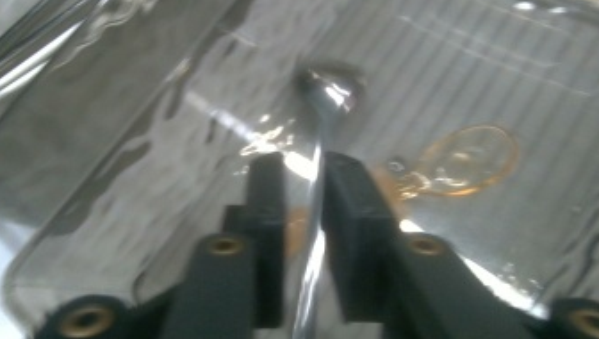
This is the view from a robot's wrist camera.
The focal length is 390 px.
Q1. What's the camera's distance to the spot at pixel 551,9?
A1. 8.2 inches.

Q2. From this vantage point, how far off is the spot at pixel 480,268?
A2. Close to 6.8 inches.

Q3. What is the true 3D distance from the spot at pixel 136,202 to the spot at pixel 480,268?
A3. Close to 5.8 inches.

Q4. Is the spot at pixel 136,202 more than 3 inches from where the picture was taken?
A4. yep

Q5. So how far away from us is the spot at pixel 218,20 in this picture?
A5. Depth: 5.6 inches.

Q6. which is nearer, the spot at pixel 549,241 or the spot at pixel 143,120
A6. The spot at pixel 143,120 is closer.

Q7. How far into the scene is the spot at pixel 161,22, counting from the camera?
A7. It's 7.2 inches away.

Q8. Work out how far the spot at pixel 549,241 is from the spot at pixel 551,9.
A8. Around 4.8 inches.

